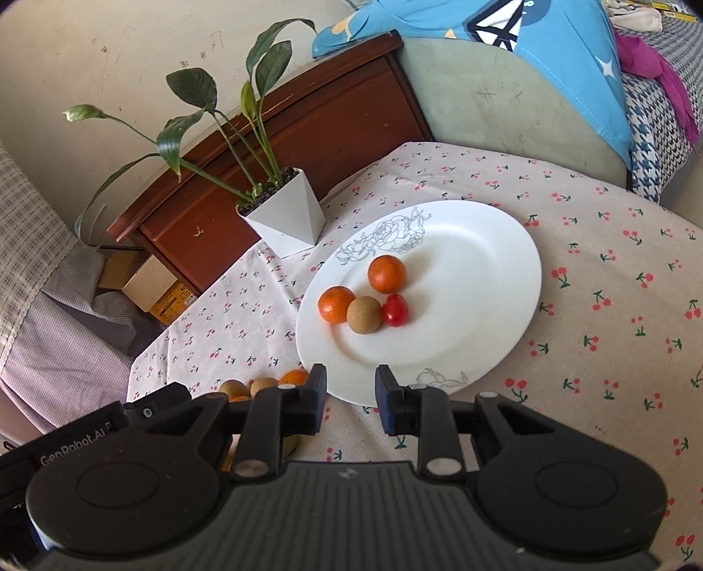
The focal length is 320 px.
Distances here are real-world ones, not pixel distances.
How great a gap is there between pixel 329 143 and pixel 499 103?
0.780 ft

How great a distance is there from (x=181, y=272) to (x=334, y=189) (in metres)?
0.26

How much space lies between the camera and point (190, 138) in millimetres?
666

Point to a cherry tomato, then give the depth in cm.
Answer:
(394, 310), 23.1 cm

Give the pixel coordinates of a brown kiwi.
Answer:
[364,314]

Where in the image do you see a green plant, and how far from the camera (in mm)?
(286, 215), 361 mm

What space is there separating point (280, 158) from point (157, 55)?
0.53m

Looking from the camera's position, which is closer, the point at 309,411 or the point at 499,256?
the point at 309,411

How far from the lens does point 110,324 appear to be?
1.603ft

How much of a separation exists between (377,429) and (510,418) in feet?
0.44

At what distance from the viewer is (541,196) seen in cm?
24.7

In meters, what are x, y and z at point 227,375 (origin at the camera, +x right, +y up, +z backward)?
(-0.120, -0.080, -0.306)

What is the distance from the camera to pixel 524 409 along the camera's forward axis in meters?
0.07

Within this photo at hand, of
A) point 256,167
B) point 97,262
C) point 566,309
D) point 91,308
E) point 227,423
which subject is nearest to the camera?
point 227,423

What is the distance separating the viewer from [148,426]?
6.6 cm

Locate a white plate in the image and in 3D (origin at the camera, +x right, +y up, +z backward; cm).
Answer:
(483, 290), at (9.7, 0.4, -21.8)

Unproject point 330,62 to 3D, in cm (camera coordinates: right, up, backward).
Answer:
(-2.2, 30.7, -35.1)

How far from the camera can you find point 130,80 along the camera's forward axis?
521 mm

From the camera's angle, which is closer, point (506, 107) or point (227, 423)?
point (227, 423)

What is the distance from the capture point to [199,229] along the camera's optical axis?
41.1 cm

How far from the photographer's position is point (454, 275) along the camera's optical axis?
0.798 feet
